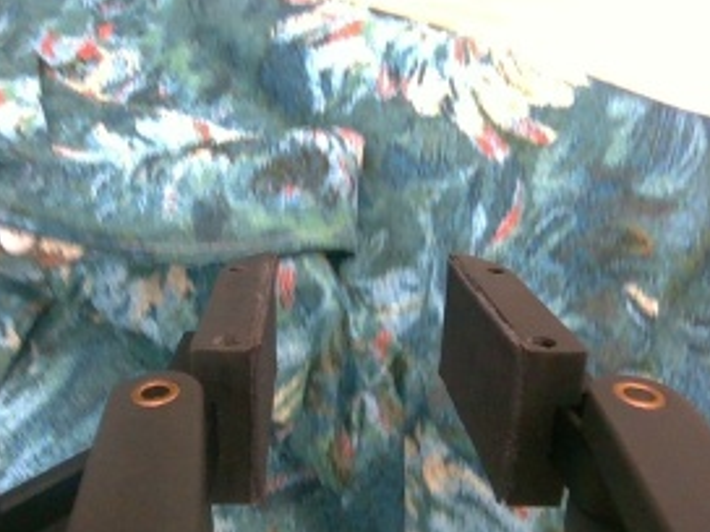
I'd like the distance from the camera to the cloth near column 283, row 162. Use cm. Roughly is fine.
approx. 17 centimetres
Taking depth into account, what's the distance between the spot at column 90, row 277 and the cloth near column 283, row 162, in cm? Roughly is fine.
approx. 7 centimetres
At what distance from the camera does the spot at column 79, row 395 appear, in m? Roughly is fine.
approx. 0.14 metres
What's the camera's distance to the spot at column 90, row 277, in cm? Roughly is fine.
approx. 15 centimetres
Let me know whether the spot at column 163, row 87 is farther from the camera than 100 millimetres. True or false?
true
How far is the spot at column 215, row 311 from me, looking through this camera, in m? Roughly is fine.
approx. 0.09 metres
